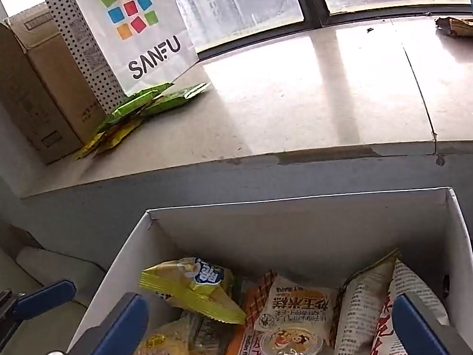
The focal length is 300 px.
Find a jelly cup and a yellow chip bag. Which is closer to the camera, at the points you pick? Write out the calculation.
Jelly cup: at (292, 352), depth: about 21.0 cm
Yellow chip bag: at (191, 283), depth: about 26.3 cm
Comparison: 21.0 < 26.3
Closer: jelly cup
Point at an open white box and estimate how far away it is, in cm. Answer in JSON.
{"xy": [301, 206], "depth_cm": 23.2}
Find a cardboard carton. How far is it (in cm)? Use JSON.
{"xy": [32, 90], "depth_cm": 47.9}
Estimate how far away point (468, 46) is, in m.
0.319
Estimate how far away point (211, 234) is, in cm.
28.8
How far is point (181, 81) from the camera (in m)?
0.650
